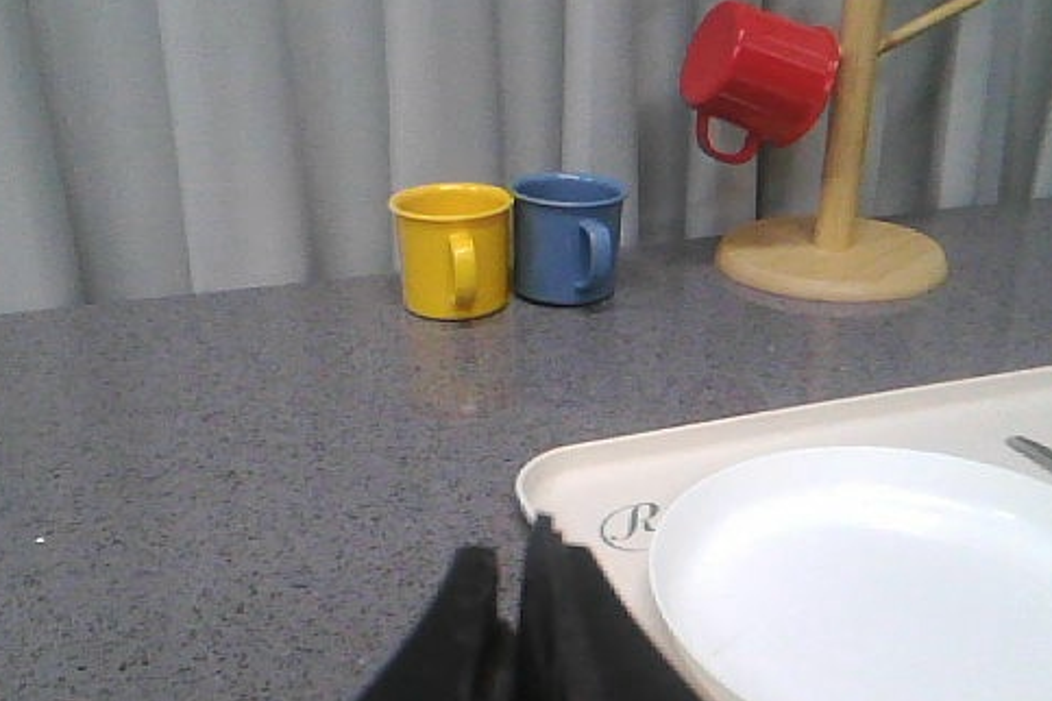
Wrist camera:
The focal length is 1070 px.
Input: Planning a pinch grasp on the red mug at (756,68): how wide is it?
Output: About 87mm
